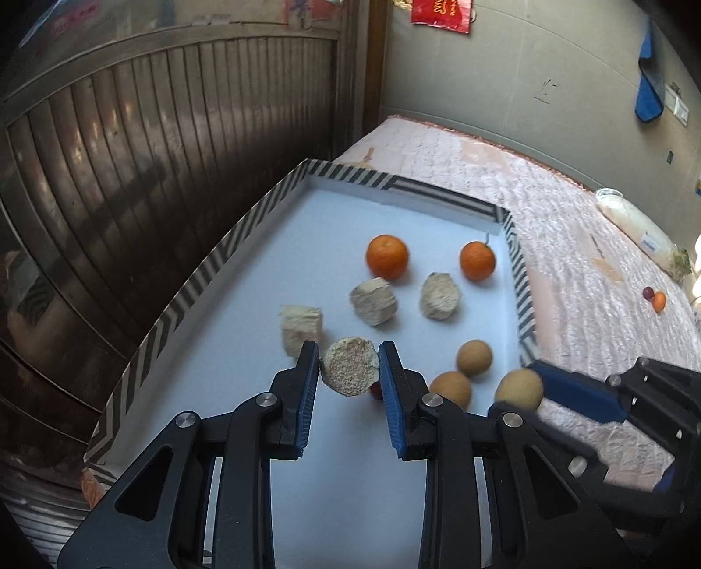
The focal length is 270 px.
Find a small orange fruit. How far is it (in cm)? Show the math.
Pixel: (388, 254)
Opposite edges: (367, 250), (407, 264)
Apparent size = sqrt((407 - 367)^2 + (264 - 250)^2) = 42 px
Physical size: about 3.1 cm
Depth = focal length * physical size / apparent size = 270 * 3.1 / 42 = 19.9 cm
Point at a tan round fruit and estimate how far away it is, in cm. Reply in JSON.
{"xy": [519, 388], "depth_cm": 9.1}
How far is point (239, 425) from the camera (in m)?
0.065
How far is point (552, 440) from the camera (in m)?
0.063
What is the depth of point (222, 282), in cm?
18.9
